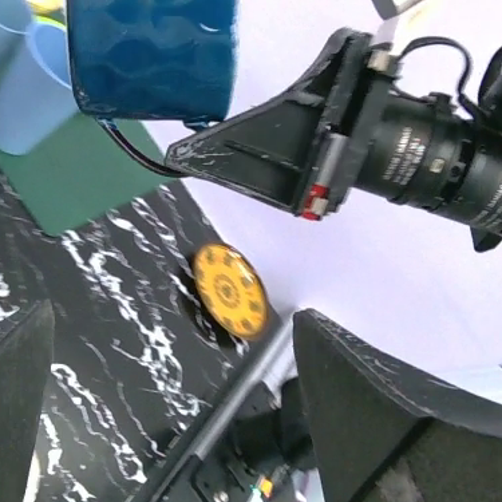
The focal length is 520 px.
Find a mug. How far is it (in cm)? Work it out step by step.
Pixel: (151, 42)
Opposite edges: (68, 40), (234, 40)
Size in the image = 234 − 68 = 166 px
Physical size ≈ 7.6 cm
Distance = focal length × physical size / size in the image = 520 × 7.6 / 166 = 23.8 cm
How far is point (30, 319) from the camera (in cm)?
12.8
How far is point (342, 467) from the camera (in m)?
0.107
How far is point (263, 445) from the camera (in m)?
0.574
